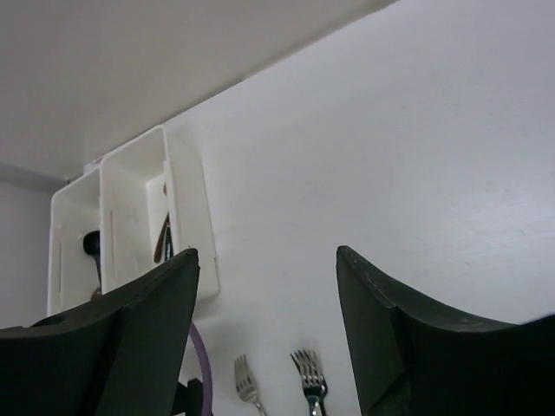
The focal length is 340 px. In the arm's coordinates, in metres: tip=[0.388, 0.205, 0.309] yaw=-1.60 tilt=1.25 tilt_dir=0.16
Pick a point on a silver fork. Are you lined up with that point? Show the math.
Silver fork: at (307, 363)
Spot straight below the gripper: (400, 296)
Error right in the image ~ -0.117 m
Error up in the image ~ -0.073 m
Image right, in the arm's axes = (cos(yaw), sin(yaw)) = (cos(-1.60), sin(-1.60)) = (-0.029, -1.000)
Image up, in the arm's axes = (-sin(yaw), cos(yaw)) = (1.000, -0.029)
Move = error right * image right + error up * image up = -0.117 * (-0.029, -1.000) + (-0.073) * (1.000, -0.029) = (-0.070, 0.119) m
Goal = tip + move = (0.388, 0.205) + (-0.070, 0.119) = (0.318, 0.324) m
Distance to move = sqrt((-0.070)**2 + 0.119**2) = 0.138 m
Lined up (within 0.02 m)? 0.138 >= 0.02, so no
